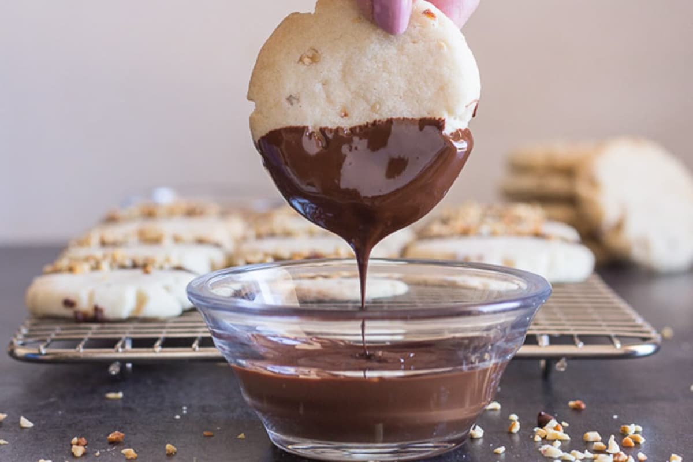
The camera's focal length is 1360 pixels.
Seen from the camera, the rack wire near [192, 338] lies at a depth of 45.8 cm.
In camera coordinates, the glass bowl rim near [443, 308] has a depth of 33.9 cm.
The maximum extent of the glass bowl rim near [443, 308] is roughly 9.3 cm.
